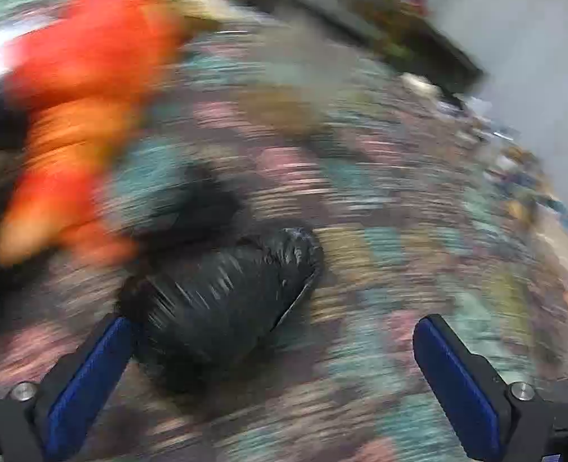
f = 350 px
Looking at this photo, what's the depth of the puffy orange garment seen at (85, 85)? 15.5 cm
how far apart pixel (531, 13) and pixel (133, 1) 337.9 cm
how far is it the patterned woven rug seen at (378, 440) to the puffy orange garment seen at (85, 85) 24.7 cm
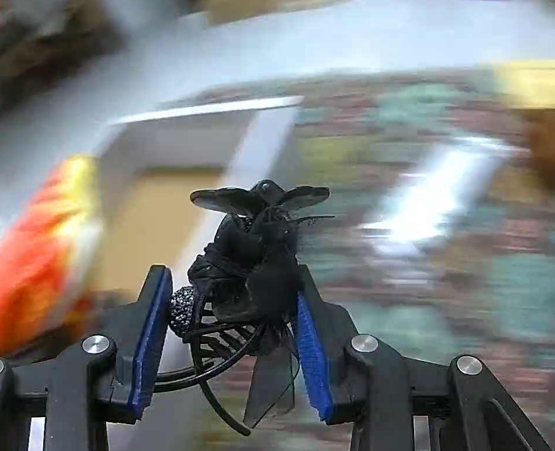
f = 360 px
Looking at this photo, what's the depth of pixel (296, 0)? 231.5 cm
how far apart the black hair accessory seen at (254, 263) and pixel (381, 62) 173.9 cm
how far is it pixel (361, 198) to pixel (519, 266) 19.9 cm
